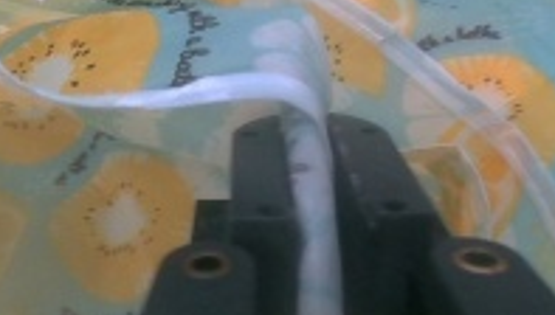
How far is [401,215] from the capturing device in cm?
7.8

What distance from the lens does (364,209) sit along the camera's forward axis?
3.20 inches

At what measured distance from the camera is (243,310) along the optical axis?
0.060m

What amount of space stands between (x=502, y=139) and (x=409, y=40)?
4.5cm

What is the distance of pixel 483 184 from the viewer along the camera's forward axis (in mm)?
175

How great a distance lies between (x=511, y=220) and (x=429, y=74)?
0.160ft

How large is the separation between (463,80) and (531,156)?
31 mm

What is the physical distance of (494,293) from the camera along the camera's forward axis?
0.065m

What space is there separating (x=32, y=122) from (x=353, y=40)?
3.87 inches

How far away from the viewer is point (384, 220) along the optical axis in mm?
78

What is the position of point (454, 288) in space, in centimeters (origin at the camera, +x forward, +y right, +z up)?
(6.6, 1.9, -1.4)

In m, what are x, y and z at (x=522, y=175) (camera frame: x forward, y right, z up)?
(0.174, 0.068, -0.005)

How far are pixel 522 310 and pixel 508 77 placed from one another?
13.9 cm

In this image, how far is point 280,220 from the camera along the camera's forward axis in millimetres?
78

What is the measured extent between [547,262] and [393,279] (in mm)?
102

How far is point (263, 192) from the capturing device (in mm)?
84

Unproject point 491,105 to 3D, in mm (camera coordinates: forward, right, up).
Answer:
(183, 63, 16)

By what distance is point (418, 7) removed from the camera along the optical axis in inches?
8.16
